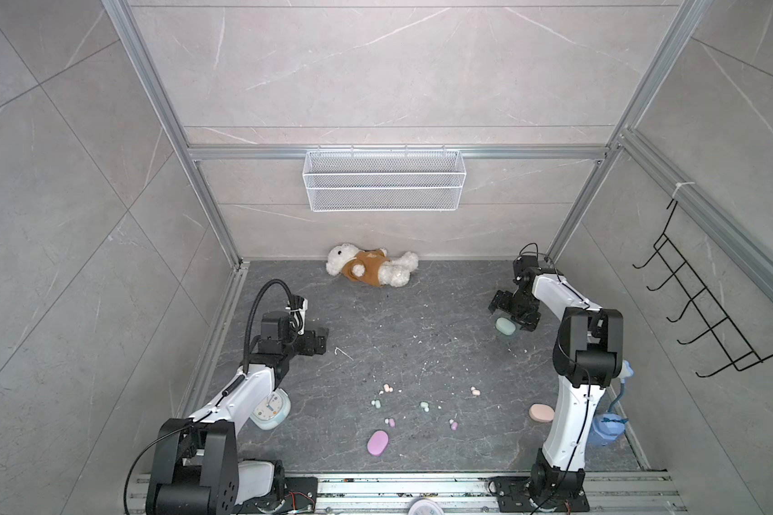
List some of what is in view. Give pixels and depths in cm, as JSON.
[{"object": "purple earbud case", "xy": [378, 441], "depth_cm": 80.8}, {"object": "white wire mesh basket", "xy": [349, 185], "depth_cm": 95.8}, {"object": "white teddy bear brown hoodie", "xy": [373, 265], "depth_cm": 109.2}]
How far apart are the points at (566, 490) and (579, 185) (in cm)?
86.2
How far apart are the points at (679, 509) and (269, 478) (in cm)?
90.7
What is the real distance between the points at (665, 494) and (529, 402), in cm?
33.4
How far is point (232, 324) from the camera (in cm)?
105.2
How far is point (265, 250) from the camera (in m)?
1.243
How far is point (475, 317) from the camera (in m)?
1.073
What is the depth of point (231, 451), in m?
0.439
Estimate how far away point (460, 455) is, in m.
0.807
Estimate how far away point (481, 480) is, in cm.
78.4
